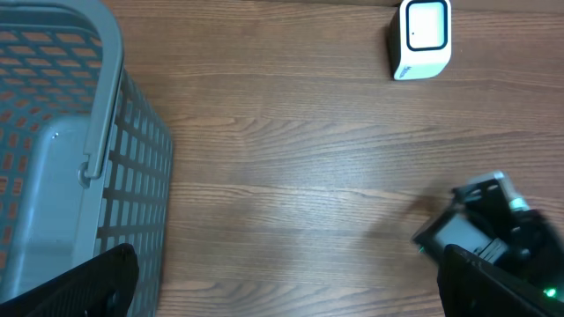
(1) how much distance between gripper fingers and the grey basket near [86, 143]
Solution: 8.0 in.
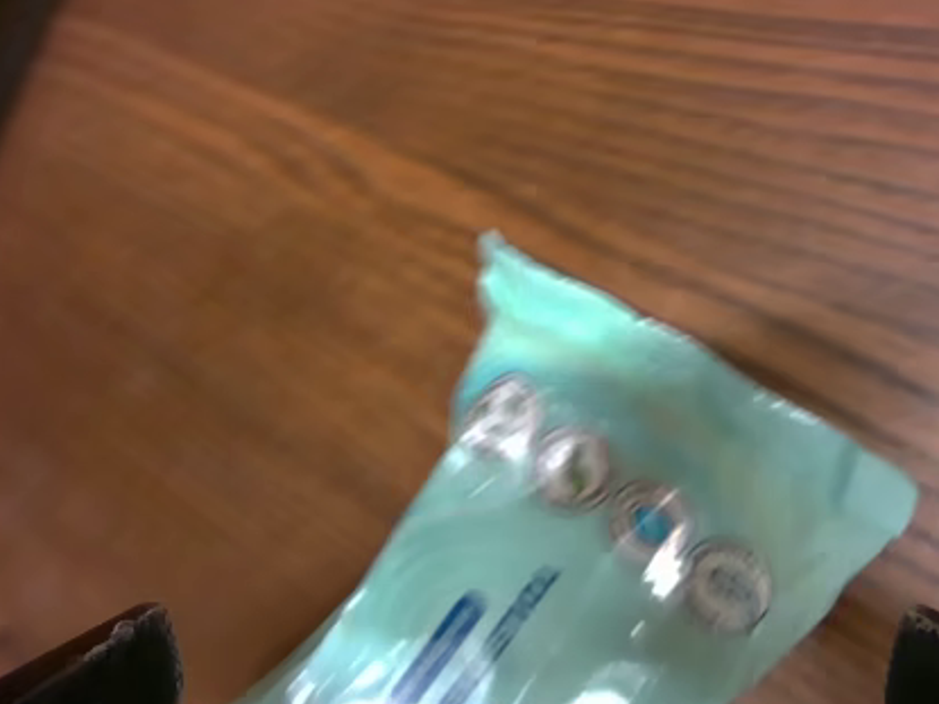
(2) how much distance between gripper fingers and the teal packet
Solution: 1.9 in.
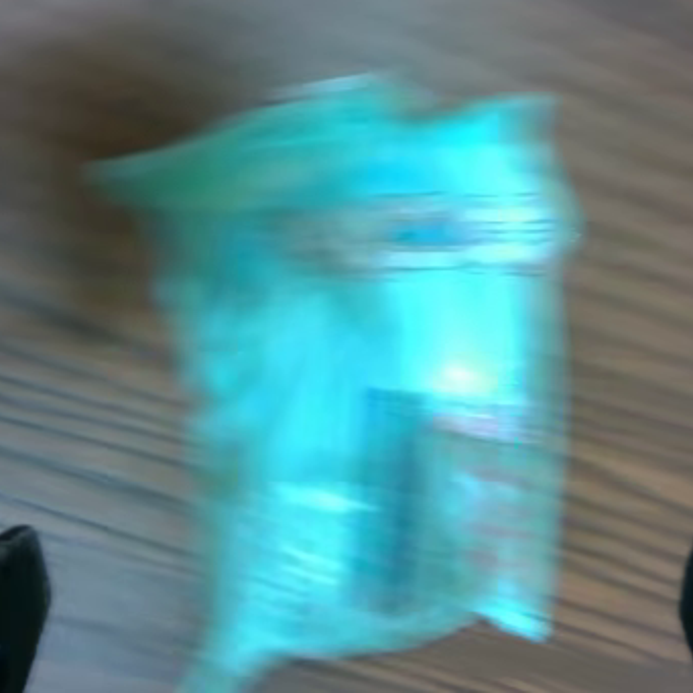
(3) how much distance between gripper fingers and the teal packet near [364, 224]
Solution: 2.7 in.
